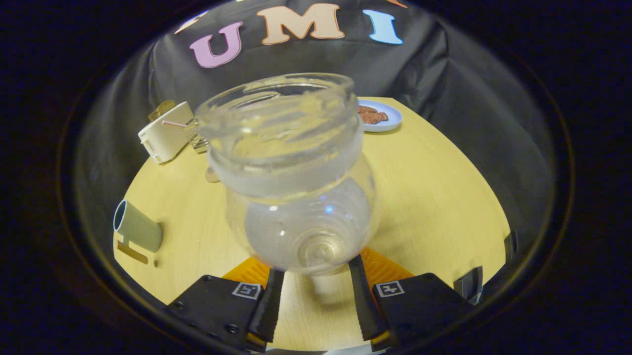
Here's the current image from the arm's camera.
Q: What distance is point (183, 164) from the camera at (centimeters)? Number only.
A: 32.8
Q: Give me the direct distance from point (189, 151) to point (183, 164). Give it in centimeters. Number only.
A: 6.8
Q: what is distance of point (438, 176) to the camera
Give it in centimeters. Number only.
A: 27.3
